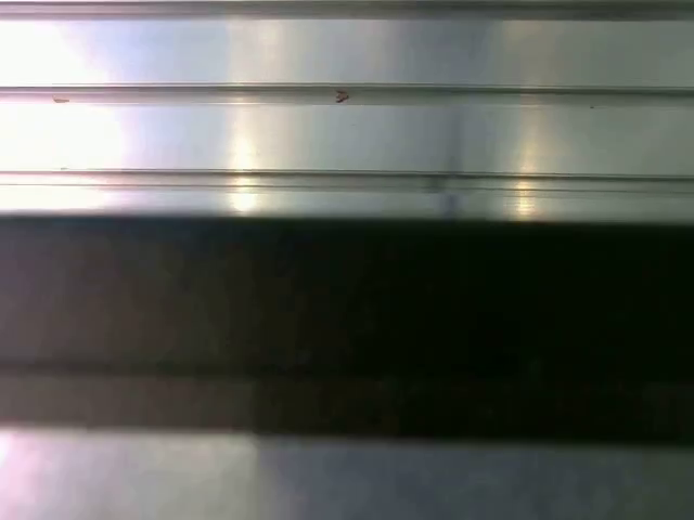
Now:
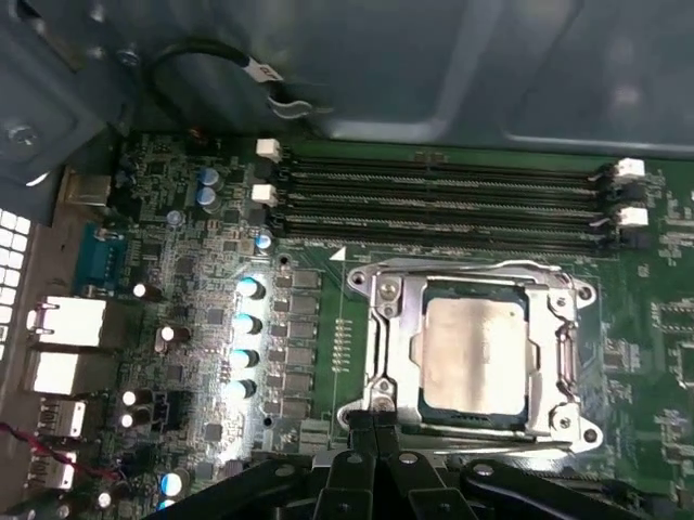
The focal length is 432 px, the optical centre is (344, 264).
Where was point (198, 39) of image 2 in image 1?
out of view
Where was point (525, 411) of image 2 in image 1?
out of view
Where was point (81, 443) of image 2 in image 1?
out of view
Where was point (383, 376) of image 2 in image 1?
out of view
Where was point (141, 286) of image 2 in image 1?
out of view
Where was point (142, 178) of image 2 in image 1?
out of view
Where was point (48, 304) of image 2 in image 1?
out of view
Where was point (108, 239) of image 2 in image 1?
out of view
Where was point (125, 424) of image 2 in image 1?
out of view
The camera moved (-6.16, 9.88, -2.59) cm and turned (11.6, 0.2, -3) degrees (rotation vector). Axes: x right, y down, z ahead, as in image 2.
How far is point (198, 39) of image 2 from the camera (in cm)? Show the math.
Match in image 1: out of view, so can't triangulate
Depth by eye ≈ 14.0 cm
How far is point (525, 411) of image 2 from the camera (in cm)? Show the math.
Match in image 1: out of view, so can't triangulate
Depth by eye ≈ 16.4 cm
